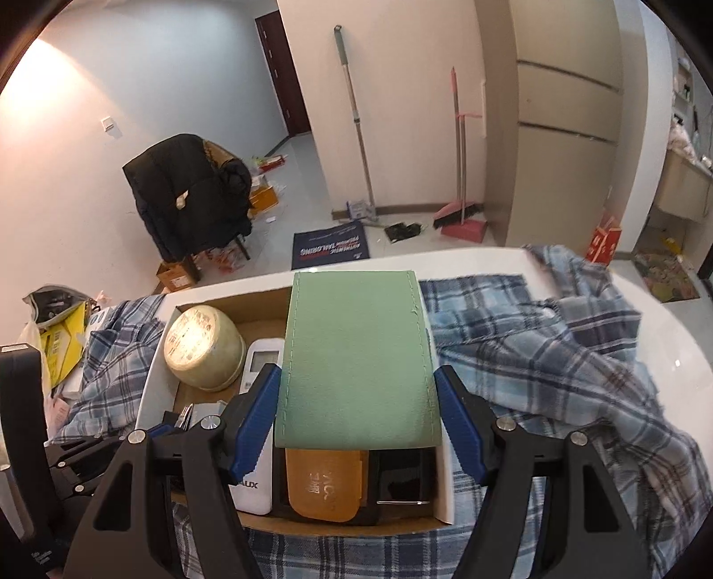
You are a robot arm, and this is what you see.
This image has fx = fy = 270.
The green case lies at roughly 113 mm from the camera.
The span of the green case from edge to edge is 68 mm.
The camera's distance to the cardboard box at x=177, y=276 comes out to 1499 mm.
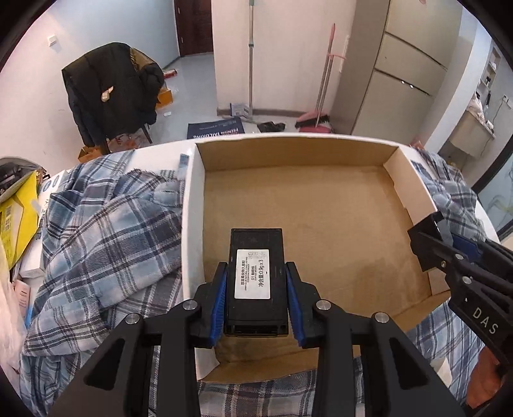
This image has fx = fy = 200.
The white label lies at roughly 108 mm from the camera.
The span of the white label from edge to edge is 18 mm.
